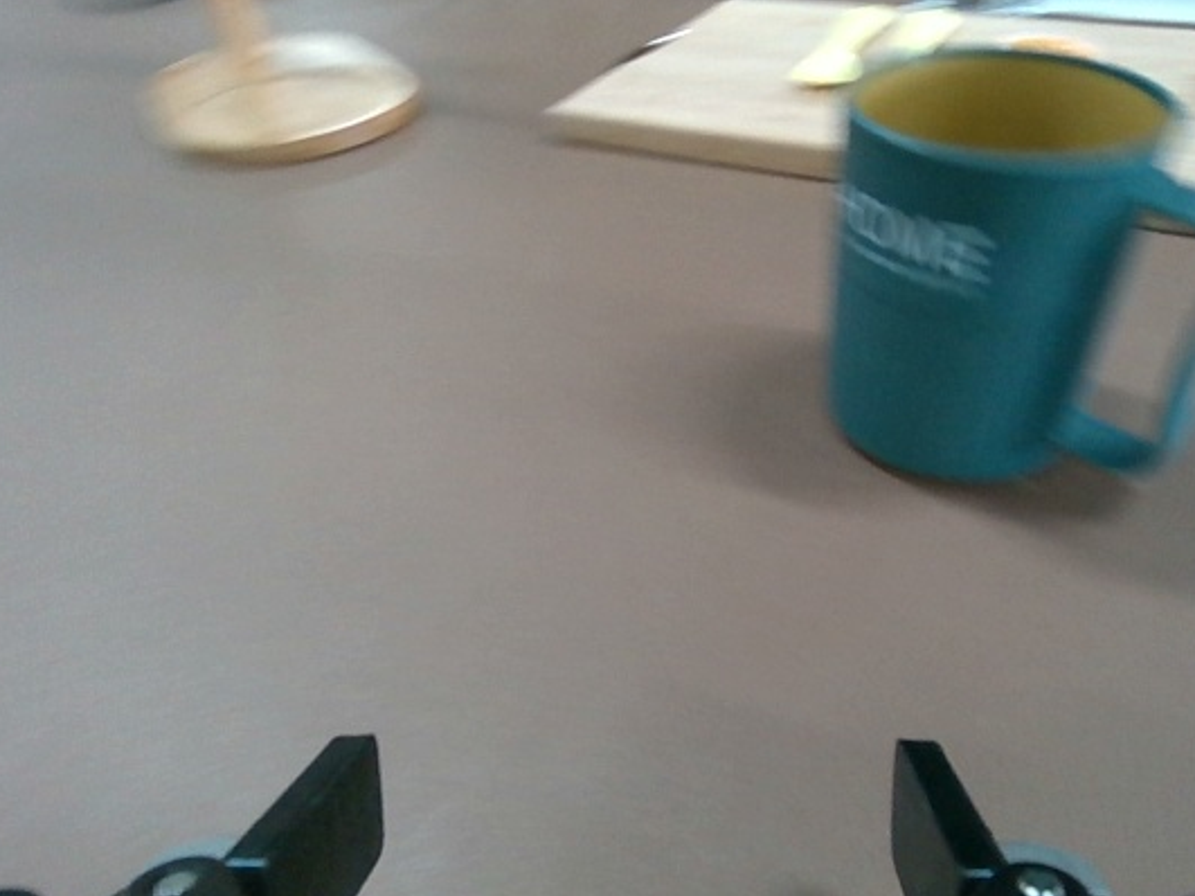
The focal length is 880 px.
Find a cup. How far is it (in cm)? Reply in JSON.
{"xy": [1002, 178], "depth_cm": 18.5}
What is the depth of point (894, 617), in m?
0.214
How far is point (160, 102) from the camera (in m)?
0.516
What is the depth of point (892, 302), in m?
0.218
